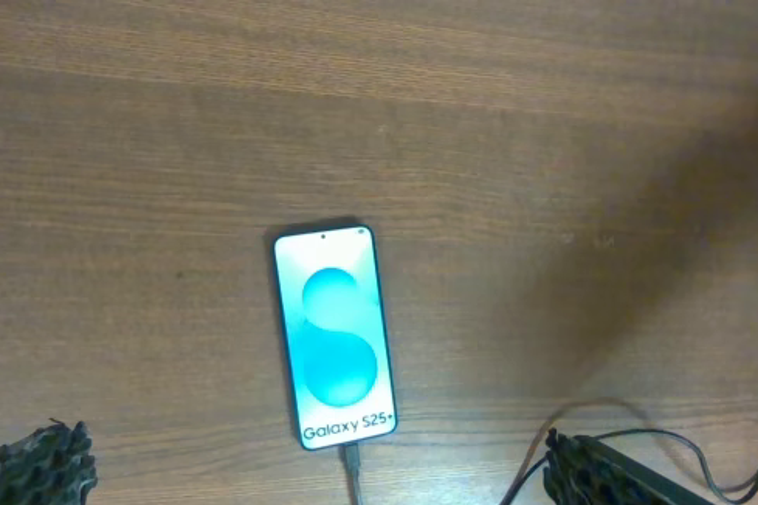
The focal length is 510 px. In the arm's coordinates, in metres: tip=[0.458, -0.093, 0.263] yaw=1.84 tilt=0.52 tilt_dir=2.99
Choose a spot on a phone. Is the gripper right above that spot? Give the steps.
Phone: pixel (323, 257)
Spot straight below the gripper: (238, 332)
Gap right in the image ≈ 0.059 m
Gap up in the image ≈ 0.054 m
Image right, in the arm's axes = (cos(yaw), sin(yaw)) = (cos(1.84), sin(1.84)) = (-0.266, 0.964)
Image up, in the arm's axes = (-sin(yaw), cos(yaw)) = (-0.964, -0.266)
Move = gap right × image right + gap up × image up = 0.059 × (-0.266, 0.964) + 0.054 × (-0.964, -0.266) = (-0.068, 0.043) m
New position = tip + move = (0.458, -0.093) + (-0.068, 0.043) = (0.390, -0.050) m
Length of the move = √((-0.068)² + 0.043²) = 0.080 m
Lined up (within 0.02 m)? 0.080 ≥ 0.02, so no
